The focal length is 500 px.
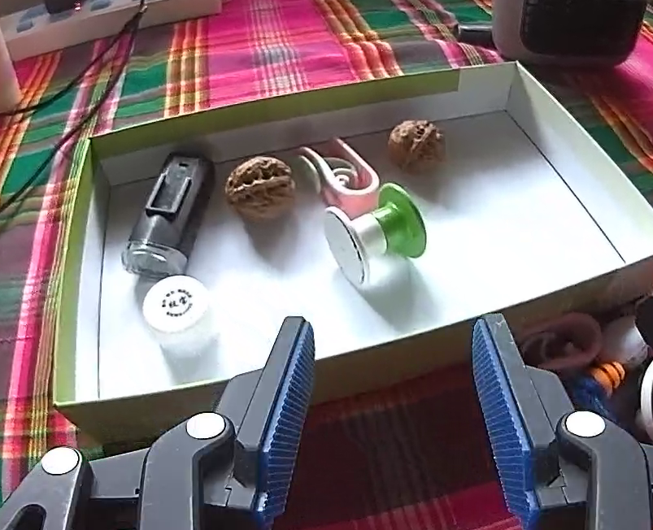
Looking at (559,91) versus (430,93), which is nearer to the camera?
(430,93)

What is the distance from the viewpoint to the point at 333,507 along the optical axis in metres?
0.155

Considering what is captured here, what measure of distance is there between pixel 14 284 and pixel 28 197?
0.205ft

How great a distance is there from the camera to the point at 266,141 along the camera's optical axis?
0.256 meters

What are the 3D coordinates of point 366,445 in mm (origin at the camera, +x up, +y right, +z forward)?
(-64, 12, 168)

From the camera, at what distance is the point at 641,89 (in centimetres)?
29.5

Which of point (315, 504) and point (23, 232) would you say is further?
point (23, 232)

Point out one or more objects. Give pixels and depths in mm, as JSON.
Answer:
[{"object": "dark cylinder", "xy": [171, 215], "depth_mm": 208}, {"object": "pink clip", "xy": [341, 175], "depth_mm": 233}, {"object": "green-and-white spool", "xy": [374, 230], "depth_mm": 193}, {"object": "white-capped jar", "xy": [178, 311], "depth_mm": 182}]

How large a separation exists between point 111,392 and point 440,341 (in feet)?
0.415

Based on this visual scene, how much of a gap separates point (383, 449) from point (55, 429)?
0.129 metres

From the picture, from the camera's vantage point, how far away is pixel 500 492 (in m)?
0.153

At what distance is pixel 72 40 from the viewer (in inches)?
14.82

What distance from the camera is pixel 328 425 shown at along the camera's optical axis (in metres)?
0.174

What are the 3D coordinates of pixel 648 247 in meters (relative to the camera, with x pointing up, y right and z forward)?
(0.004, 0.137, 0.184)

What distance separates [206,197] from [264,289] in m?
0.060

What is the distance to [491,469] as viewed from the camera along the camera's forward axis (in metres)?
0.158

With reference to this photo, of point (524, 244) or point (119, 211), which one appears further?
point (119, 211)

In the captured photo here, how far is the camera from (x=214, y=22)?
0.378 meters
